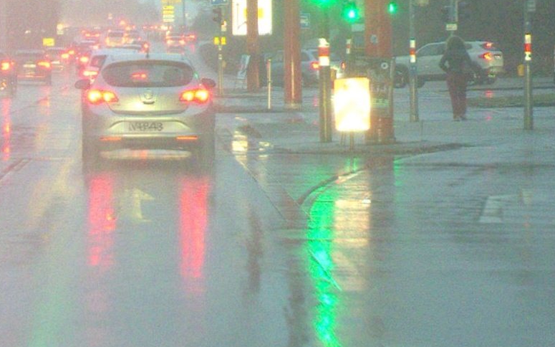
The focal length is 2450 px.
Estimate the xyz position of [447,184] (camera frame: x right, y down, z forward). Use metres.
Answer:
(2.62, 0.17, 38.11)

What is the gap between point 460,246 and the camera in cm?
3788

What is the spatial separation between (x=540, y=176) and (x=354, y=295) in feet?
12.4

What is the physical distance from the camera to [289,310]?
38337 millimetres

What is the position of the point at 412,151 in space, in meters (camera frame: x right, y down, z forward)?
(1.98, -0.32, 36.24)

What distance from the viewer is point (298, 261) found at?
36.3 m

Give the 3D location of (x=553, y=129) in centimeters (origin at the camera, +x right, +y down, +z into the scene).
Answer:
(425, -68, 3795)

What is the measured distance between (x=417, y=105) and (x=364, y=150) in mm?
1027

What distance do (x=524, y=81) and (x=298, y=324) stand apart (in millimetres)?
5302

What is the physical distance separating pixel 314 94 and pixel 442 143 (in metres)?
2.02

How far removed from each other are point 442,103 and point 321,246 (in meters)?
2.75

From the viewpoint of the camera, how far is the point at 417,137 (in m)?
36.3

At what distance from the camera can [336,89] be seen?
119 ft

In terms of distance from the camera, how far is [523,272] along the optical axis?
3799cm

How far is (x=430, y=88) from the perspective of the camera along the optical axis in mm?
38045

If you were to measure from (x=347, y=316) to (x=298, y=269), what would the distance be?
3.98 m

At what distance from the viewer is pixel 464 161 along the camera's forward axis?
1429 inches

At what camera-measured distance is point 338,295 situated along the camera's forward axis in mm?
36231
